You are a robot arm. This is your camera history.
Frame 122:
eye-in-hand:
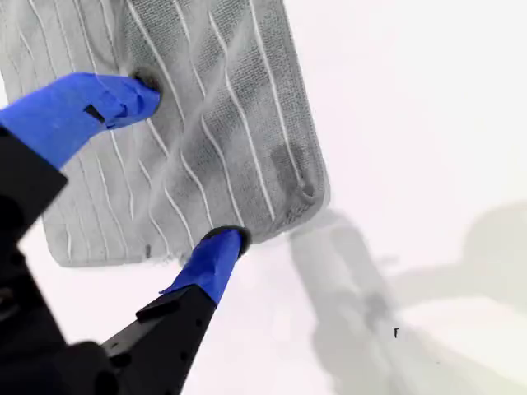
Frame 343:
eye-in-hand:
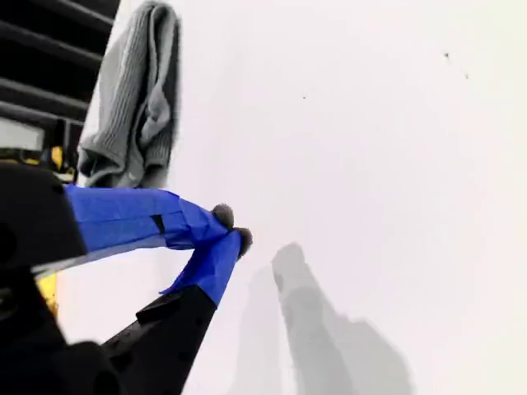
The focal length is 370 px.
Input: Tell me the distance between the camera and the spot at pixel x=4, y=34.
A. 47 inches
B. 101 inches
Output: A
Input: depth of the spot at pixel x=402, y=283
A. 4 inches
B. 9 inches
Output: A
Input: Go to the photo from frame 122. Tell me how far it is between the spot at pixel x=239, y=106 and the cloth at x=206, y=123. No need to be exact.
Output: 1 inch
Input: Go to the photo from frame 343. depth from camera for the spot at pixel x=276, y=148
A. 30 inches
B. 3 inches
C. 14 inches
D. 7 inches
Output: D
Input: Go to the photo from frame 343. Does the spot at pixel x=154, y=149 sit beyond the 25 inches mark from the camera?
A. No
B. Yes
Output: A
